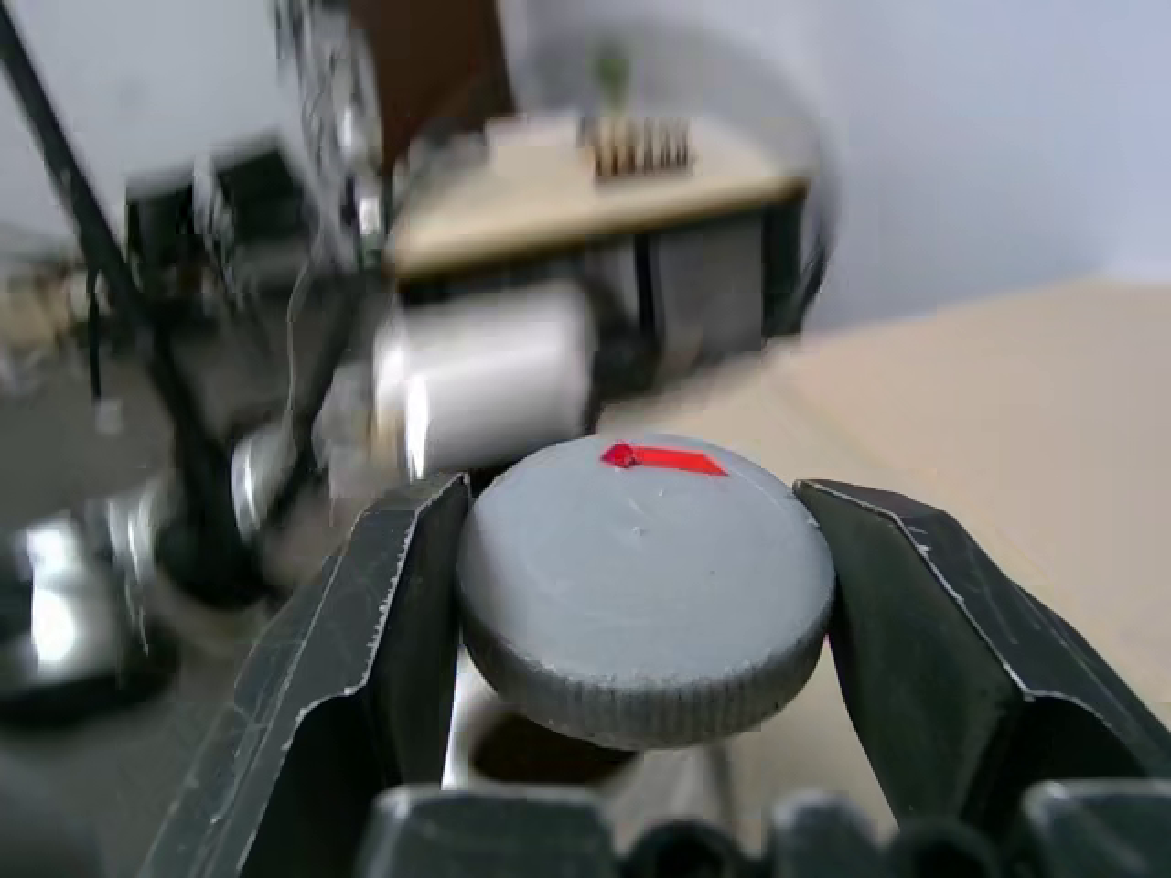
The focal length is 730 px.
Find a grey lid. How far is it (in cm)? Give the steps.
Location: (643, 577)
Opposite edges: (460, 598), (833, 589)
Apparent size = √((833 - 460)² + (598 - 589)²) = 373 px
True size ≈ 4.4 cm
Distance = focal length · true size / apparent size = 730 · 4.4 / 373 = 8.6 cm
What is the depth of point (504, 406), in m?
0.144
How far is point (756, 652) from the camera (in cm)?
7.6
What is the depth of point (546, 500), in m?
0.097
